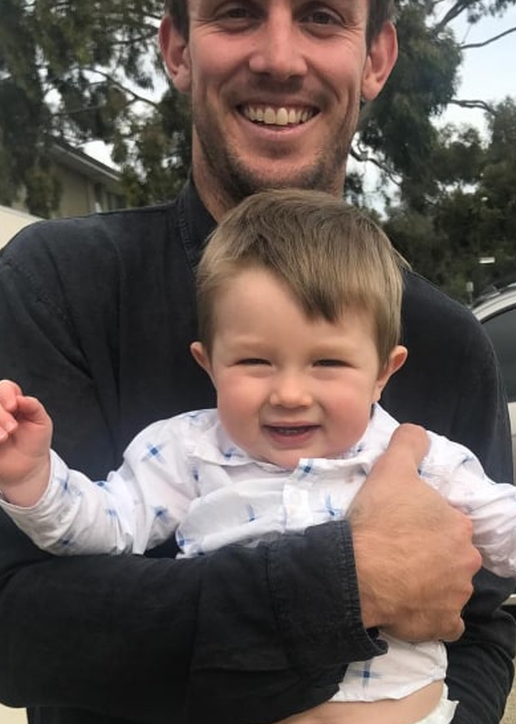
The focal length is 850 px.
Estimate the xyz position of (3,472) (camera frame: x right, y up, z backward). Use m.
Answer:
(-0.38, -0.16, -1.28)

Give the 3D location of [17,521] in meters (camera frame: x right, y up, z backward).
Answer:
(-0.37, -0.25, -1.33)

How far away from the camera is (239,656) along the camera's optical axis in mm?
1284

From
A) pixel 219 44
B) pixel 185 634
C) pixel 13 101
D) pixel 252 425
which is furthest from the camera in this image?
pixel 13 101

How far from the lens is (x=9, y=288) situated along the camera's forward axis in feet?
5.10

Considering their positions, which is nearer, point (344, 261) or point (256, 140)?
point (344, 261)

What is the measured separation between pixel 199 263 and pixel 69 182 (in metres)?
24.2

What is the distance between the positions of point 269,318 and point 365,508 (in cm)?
37

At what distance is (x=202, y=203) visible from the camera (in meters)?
1.86

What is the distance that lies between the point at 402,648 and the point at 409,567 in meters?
0.19

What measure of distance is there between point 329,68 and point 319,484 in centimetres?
92

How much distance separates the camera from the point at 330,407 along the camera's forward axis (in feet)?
5.02

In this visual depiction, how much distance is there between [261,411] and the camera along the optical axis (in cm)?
152

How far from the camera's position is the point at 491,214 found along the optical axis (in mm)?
18988

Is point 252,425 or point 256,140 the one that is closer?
point 252,425

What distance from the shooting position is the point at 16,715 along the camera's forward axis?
3873 millimetres

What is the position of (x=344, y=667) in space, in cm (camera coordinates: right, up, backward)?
(14, -51, -141)

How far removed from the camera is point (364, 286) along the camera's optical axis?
1535mm

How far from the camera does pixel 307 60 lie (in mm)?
1826

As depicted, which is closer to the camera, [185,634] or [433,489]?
[185,634]

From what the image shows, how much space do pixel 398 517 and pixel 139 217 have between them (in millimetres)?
849

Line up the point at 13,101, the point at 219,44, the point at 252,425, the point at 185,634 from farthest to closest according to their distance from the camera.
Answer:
the point at 13,101 → the point at 219,44 → the point at 252,425 → the point at 185,634

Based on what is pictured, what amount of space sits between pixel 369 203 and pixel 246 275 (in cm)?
1718
